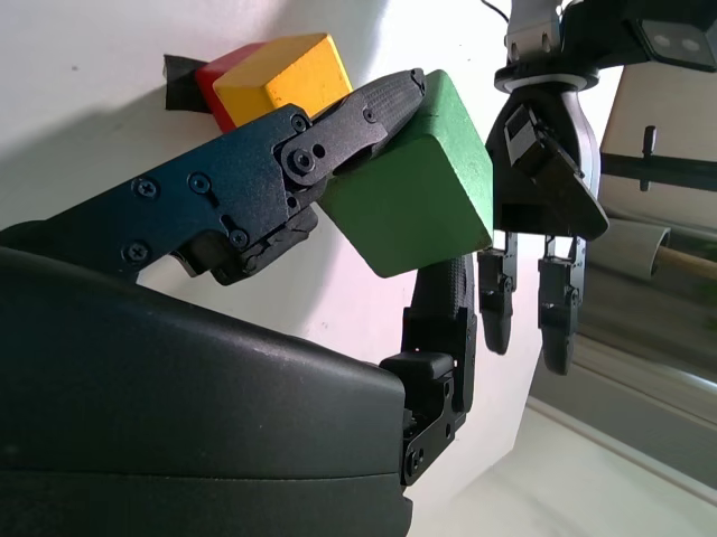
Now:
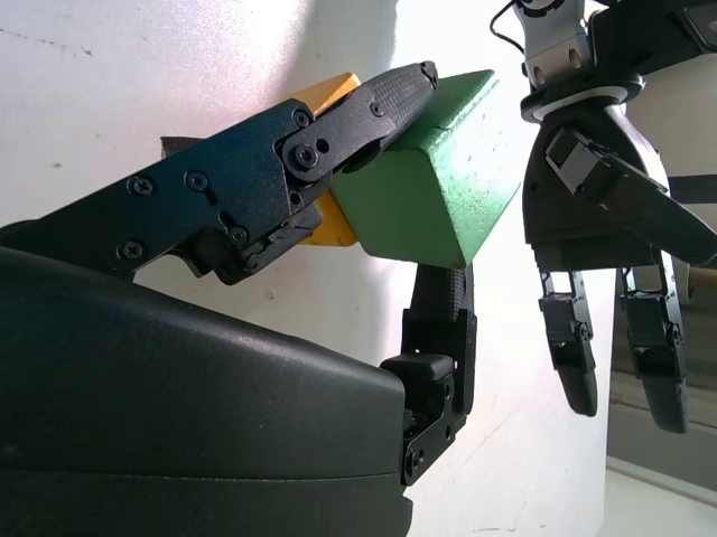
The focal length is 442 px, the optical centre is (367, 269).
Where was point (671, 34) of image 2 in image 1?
[626, 39]
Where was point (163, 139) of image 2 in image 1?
[165, 57]
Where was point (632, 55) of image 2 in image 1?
[593, 50]
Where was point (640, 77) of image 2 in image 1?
[598, 71]
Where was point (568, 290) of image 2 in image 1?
[502, 247]
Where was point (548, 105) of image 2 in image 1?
[517, 80]
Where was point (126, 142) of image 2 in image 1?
[130, 56]
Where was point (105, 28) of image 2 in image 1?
out of view
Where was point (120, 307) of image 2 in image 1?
on the gripper
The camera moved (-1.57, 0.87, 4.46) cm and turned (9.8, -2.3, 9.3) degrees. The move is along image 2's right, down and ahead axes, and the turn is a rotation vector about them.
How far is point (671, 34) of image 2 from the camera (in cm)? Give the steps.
In image 1: (626, 39)
Lens distortion: small
Without the rotation = (626, 39) rotated by (-9.8, 2.3, -9.3) degrees = (596, 87)
Shift in x = 596 − 671 = -75 px
Pixels from centre = 596 − 367 = 229 px
Depth = (focal length × move right − pixels from centre × move ahead) / shift = (442 × (-1.57) − 229 × 4.46) / (-75) = (-693.94 − 1021.34) / (-75) = -1715.28 / (-75) = 22.9 cm
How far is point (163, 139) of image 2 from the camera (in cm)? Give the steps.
In image 1: (165, 57)
Lens distortion: small
Without the rotation = (165, 57) rotated by (-9.8, 2.3, -9.3) degrees = (173, 177)
Shift in y = 177 − 139 = 38 px
Pixels from centre = 177 − 269 = -92 px
Depth = (focal length × move down − pixels from centre × move ahead) / shift = (442 × 0.87 − (-92) × 4.46) / 38 = (384.54 − (-410.32)) / 38 = 794.86 / 38 = 20.9 cm
